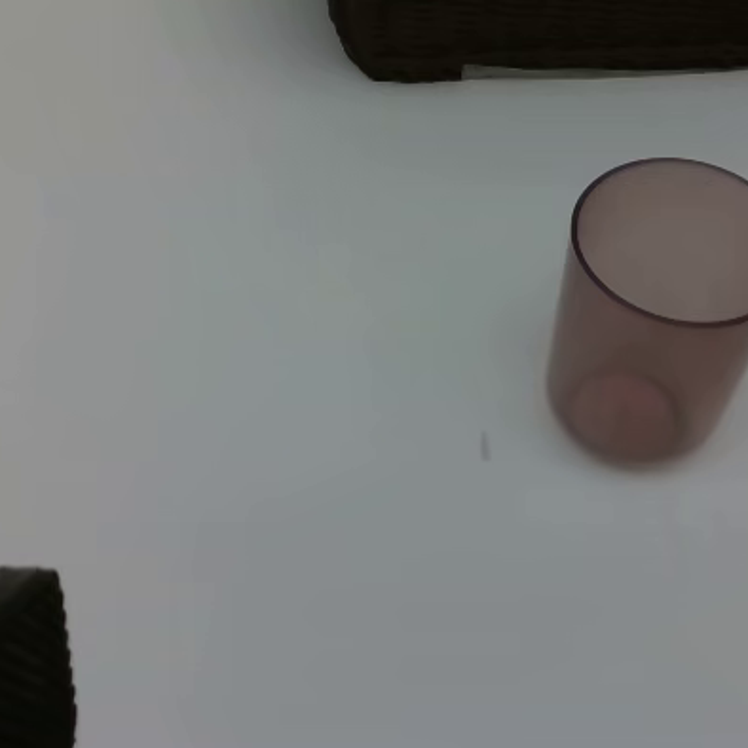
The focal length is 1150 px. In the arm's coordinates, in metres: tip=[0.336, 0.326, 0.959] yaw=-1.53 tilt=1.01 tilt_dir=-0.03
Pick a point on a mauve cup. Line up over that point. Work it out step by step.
Mauve cup: pixel (680, 266)
Where the gripper would land: below the image
Gap right in the image ≈ 0.112 m
Gap up in the image ≈ 0.191 m
Image right, in the arm's axes = (cos(yaw), sin(yaw)) = (cos(-1.53), sin(-1.53)) = (0.041, -0.999)
Image up, in the arm's axes = (-sin(yaw), cos(yaw)) = (0.999, 0.041)
Move = gap right × image right + gap up × image up = 0.112 × (0.041, -0.999) + 0.191 × (0.999, 0.041) = (0.195, -0.104) m
Goal = tip + move = (0.336, 0.326) + (0.195, -0.104) = (0.531, 0.222) m
Distance to move = √(0.195² + (-0.104)²) = 0.221 m
Lined up before the move (within 0.02 m)? 0.221 ≥ 0.02, so no
